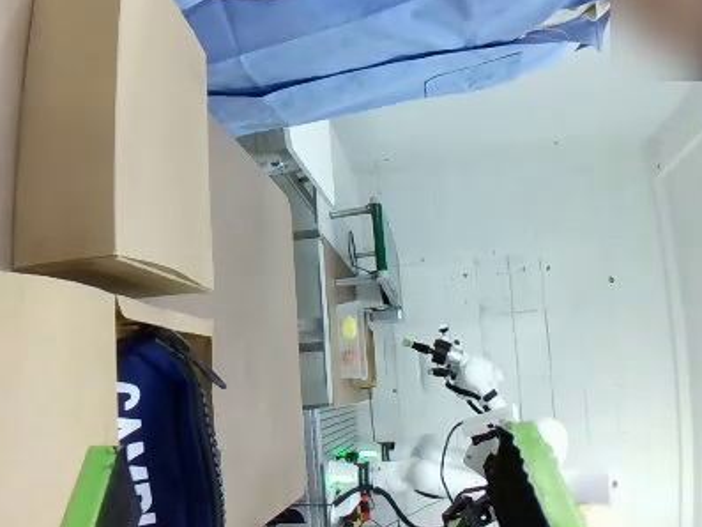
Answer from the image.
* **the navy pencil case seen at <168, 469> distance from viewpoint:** 46cm.
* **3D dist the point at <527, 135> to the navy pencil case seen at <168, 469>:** 338cm.
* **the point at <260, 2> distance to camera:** 76cm.
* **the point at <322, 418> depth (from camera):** 209cm.
